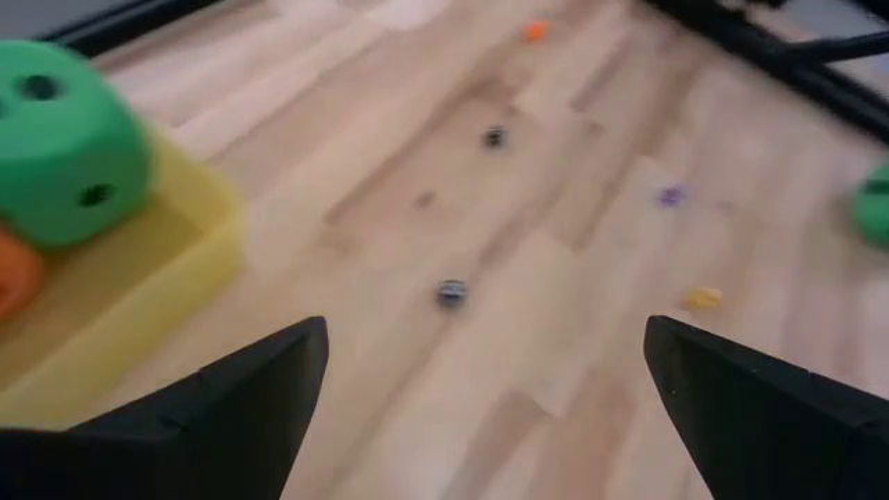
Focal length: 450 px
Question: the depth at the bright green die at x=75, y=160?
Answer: Around 8.8 in.

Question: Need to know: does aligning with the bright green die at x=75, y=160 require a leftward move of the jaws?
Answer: Yes.

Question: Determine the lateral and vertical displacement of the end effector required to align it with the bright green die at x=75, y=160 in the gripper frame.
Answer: 7.8 in to the left / 0.9 in up.

